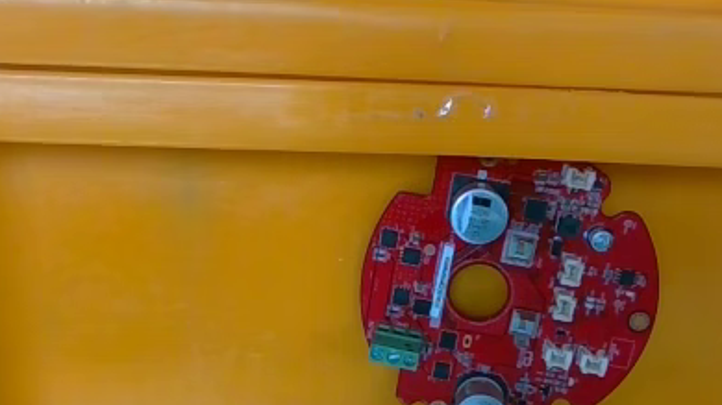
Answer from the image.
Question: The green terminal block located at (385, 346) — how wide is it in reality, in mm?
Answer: 16 millimeters

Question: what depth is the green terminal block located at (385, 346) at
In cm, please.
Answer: 22.5 centimeters

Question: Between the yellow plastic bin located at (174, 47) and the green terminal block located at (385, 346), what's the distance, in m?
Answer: 0.112 meters

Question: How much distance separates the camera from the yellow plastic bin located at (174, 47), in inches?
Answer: 5.9 inches

